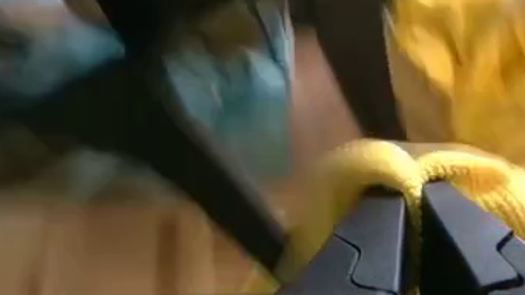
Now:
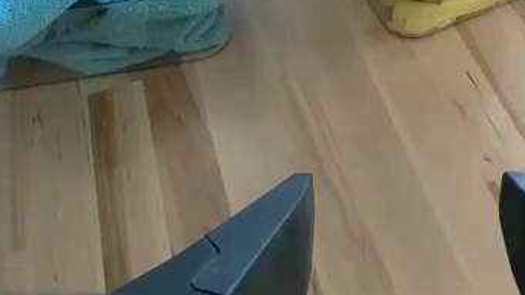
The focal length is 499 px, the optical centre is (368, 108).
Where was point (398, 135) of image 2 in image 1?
hidden
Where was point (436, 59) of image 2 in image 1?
hidden
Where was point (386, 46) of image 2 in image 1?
hidden
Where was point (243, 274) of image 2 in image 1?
on the gripper
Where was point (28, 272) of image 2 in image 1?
out of view
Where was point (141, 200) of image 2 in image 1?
out of view
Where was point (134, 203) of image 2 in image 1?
out of view
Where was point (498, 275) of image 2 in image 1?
out of view
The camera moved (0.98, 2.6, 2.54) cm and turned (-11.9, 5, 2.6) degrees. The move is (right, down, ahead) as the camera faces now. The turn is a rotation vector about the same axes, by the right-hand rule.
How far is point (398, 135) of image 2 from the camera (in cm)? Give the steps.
Same point in image 1: hidden, so can't triangulate
Estimated depth ≈ 38.3 cm
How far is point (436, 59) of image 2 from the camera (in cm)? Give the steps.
Same point in image 1: hidden, so can't triangulate
Estimated depth ≈ 42.2 cm
